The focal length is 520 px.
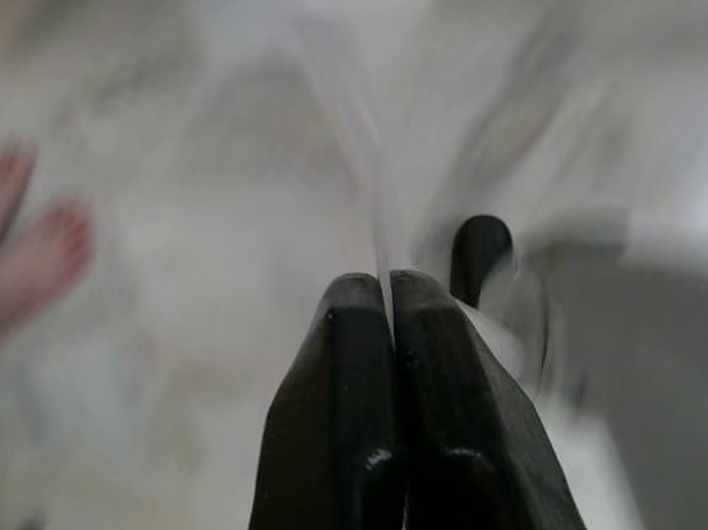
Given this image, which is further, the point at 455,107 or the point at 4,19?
the point at 4,19

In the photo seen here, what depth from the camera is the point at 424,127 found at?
2.116 ft

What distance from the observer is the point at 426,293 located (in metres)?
0.081

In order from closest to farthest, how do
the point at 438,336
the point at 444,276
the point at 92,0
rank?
the point at 438,336 → the point at 444,276 → the point at 92,0

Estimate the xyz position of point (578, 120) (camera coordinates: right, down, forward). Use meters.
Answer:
(0.273, -0.176, 0.634)

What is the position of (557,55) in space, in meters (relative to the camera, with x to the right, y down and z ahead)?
(0.252, -0.260, 0.643)

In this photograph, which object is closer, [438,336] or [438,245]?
[438,336]

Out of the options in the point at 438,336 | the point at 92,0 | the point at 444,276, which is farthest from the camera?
the point at 92,0

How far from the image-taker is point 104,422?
77.8 cm

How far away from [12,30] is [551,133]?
82.5cm

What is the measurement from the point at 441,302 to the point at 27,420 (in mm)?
929

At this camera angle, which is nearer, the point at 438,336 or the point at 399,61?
the point at 438,336

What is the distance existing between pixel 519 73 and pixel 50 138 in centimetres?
67.4

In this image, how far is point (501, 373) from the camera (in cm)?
6.9

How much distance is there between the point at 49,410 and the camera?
0.799 m

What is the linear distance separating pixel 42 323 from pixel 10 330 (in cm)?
5.7

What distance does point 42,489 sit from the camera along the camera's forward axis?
806 mm

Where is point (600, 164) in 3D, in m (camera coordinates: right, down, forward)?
(0.295, -0.121, 0.628)

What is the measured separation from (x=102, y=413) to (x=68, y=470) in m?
0.115

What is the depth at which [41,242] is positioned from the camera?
71.6cm

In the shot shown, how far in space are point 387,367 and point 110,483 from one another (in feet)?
2.840

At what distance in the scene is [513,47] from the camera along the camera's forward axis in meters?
0.646

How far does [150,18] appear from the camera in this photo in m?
0.774
